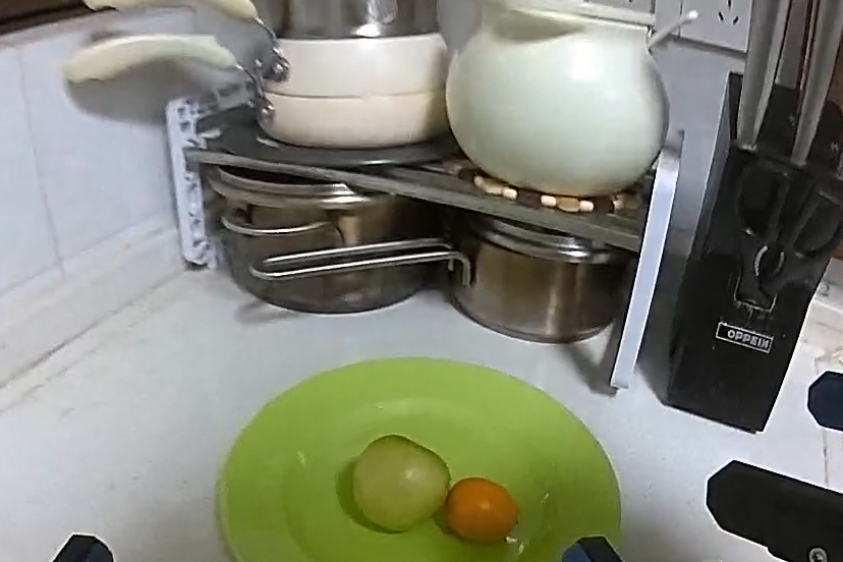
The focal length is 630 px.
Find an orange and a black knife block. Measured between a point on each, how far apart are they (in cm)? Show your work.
Orange: pixel (480, 508), depth ≈ 30.0 cm
Black knife block: pixel (768, 284), depth ≈ 33.1 cm
Offset in the image plane ≈ 24.1 cm
Depth offset = 33.1 − 30.0 = 3.1 cm
Total distance = √(offset in the image plane² + depth offset²) = √(24.1² + 3.1²) = 24.3 cm
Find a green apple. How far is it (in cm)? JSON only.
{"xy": [398, 483], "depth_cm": 30.4}
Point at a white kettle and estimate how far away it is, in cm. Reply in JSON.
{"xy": [554, 101], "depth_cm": 33.1}
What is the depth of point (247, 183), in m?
0.46
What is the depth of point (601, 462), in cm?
34.0
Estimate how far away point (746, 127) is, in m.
0.28
